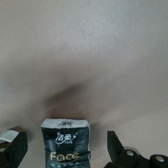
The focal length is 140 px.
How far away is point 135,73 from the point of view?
0.164m

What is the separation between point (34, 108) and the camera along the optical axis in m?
0.163

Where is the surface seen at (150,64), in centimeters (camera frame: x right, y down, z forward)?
(7.8, -2.2, 16.3)

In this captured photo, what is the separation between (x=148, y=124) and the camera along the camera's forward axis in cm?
18.1

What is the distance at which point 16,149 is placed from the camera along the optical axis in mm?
117

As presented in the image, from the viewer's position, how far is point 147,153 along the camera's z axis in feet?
0.627

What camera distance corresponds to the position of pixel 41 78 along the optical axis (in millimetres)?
155

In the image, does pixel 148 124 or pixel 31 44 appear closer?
pixel 31 44

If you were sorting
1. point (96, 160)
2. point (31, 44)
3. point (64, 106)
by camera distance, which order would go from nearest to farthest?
point (31, 44) → point (64, 106) → point (96, 160)

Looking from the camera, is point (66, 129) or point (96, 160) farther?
point (96, 160)

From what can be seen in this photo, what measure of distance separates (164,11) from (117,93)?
0.337 ft

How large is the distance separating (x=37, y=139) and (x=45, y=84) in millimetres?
75

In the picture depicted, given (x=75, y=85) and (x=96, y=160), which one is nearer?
(x=75, y=85)

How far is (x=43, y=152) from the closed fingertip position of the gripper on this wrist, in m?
0.049

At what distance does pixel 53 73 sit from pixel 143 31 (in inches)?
4.35

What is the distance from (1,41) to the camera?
0.465 ft

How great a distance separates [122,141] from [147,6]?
16.5 cm

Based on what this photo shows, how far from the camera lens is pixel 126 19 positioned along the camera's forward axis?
0.487 ft

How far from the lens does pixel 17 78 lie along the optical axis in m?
0.152

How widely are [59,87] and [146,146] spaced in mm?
143

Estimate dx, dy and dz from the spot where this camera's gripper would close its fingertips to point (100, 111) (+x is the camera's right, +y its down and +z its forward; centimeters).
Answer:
(4.0, -2.6, 0.8)

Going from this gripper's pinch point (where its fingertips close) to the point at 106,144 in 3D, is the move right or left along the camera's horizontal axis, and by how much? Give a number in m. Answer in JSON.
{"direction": "right", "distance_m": 0.049}

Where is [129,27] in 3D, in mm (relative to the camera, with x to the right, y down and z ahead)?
(49, -62, 151)

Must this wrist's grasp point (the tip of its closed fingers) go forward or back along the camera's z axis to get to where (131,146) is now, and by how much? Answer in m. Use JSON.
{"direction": "forward", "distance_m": 0.024}

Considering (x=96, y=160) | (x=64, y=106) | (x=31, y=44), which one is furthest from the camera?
(x=96, y=160)

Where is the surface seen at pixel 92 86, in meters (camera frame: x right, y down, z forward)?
(0.009, 0.003, 0.163)

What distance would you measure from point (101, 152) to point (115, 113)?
0.058 meters
